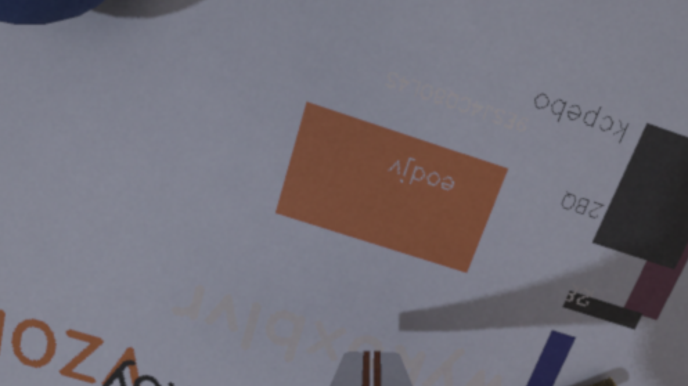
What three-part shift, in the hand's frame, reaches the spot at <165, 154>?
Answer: About 0.048 metres to the left, 0.044 metres up and 0.017 metres forward.
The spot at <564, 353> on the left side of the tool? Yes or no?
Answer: no
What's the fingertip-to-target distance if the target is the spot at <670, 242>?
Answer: Close to 0.077 metres.
